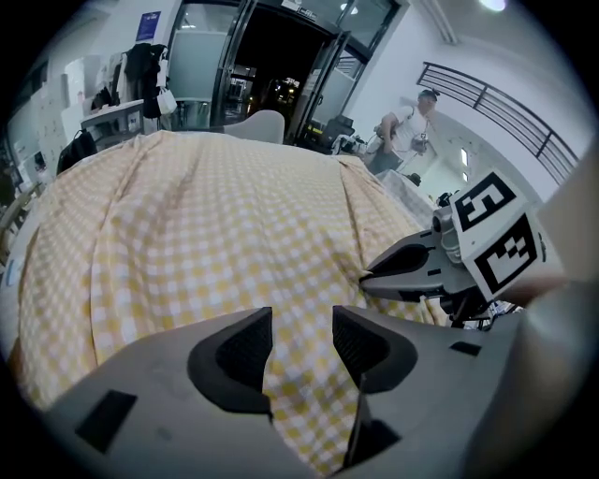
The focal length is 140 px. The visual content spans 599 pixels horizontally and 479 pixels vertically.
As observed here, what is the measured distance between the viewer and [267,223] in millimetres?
192

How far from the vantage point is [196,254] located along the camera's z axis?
126 millimetres

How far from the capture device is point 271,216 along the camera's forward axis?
0.203 metres

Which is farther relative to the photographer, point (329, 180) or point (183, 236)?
point (329, 180)

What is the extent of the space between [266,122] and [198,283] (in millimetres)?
1106

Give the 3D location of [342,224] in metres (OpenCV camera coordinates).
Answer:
(0.073, -0.028, 0.257)

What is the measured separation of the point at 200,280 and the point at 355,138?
3183 mm

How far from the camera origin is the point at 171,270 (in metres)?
0.104

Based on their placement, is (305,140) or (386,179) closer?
(386,179)

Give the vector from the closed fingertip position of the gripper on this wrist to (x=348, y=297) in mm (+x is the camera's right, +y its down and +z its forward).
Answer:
(49, 20, 54)

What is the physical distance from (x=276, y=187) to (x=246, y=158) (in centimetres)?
12.6

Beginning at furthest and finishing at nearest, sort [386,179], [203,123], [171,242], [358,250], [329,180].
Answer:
[203,123] > [386,179] > [329,180] > [358,250] > [171,242]

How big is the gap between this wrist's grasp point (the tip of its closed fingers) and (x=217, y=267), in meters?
0.098

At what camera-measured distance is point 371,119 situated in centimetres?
244.2

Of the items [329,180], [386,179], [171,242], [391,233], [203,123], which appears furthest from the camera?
[203,123]

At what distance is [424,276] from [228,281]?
192mm

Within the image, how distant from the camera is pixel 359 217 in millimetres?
292

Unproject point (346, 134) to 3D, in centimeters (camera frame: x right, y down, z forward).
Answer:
(70.9, -169.3, 191.6)

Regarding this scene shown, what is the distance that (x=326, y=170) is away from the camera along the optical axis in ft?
1.328

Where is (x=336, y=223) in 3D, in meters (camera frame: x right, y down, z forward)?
(0.061, -0.029, 0.252)

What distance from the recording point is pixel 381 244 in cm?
25.9

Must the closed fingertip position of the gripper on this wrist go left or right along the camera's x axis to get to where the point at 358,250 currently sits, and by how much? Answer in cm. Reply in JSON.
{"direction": "right", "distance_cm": 8.7}

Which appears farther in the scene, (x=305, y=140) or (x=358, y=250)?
(x=305, y=140)

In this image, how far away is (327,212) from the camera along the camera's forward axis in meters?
0.261

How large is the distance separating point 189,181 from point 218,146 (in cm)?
17.0

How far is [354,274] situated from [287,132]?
3259 millimetres
